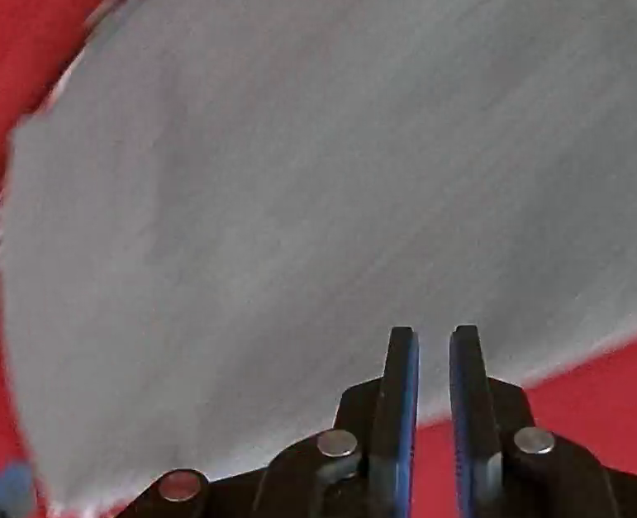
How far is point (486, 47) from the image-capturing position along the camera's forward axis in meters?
0.158

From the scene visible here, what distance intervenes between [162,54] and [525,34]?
0.668 feet

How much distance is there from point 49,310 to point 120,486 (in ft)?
0.422

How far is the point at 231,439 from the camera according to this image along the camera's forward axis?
0.215 m

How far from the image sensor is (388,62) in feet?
0.592

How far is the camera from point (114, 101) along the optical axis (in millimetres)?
291

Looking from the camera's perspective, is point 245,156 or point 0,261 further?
point 0,261

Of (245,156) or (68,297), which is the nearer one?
(245,156)

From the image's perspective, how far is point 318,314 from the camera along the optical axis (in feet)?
0.626

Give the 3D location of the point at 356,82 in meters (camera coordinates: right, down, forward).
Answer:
(0.013, -0.068, 0.188)

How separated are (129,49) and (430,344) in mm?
257

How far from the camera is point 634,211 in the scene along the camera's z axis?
0.422 feet

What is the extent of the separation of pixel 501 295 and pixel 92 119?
27.7 centimetres

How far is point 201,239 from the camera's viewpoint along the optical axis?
0.763ft

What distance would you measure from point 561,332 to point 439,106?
0.087 metres

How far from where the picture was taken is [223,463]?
21.7 cm

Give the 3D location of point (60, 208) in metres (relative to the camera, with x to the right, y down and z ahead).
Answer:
(-0.180, -0.030, 0.319)

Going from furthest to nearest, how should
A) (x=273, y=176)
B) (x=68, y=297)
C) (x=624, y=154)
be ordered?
(x=68, y=297)
(x=273, y=176)
(x=624, y=154)

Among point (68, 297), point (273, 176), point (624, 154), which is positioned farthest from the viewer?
point (68, 297)

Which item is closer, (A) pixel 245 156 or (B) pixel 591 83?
(B) pixel 591 83

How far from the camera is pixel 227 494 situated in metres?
0.080

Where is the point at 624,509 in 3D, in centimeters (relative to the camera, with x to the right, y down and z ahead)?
(4.4, 4.0, 6.1)

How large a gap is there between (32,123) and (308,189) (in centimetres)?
28.6
